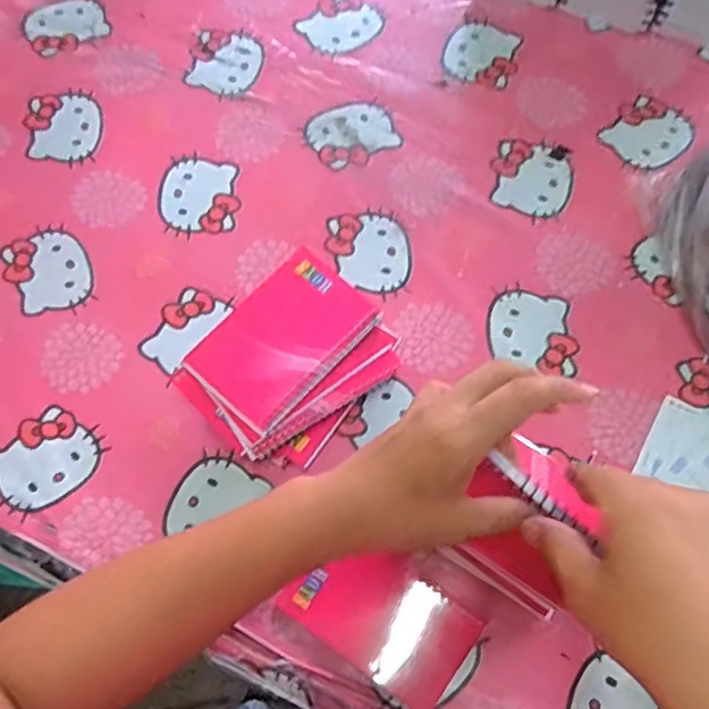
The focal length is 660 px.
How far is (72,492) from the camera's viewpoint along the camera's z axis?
0.490 metres

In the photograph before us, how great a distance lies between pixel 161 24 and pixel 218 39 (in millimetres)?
62

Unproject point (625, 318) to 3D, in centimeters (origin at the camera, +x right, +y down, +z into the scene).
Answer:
(22.7, -2.7, 56.0)

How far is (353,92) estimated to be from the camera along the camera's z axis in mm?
673

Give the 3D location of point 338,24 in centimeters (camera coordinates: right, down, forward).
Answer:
(-1.6, -32.7, 70.8)

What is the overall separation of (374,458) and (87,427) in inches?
11.77

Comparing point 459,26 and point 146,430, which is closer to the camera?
point 146,430

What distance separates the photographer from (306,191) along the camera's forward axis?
0.617 meters

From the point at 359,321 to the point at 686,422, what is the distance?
0.881ft

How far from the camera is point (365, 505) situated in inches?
12.19

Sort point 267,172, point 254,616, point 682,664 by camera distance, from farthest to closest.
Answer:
1. point 267,172
2. point 254,616
3. point 682,664

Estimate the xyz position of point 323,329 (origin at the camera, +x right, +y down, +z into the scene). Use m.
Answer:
(-0.023, -0.015, 0.494)

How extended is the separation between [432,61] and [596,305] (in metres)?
0.301

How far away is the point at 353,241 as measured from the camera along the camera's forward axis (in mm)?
594

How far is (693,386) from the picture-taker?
52.9cm

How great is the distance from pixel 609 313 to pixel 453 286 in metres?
0.133

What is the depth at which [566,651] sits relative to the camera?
17.16 inches

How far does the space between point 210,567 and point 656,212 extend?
492 millimetres

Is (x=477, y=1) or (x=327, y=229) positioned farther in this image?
(x=477, y=1)

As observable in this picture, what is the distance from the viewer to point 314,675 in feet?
1.412

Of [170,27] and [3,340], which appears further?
[170,27]

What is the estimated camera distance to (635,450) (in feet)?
1.653

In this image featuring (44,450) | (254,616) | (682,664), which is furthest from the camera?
(44,450)
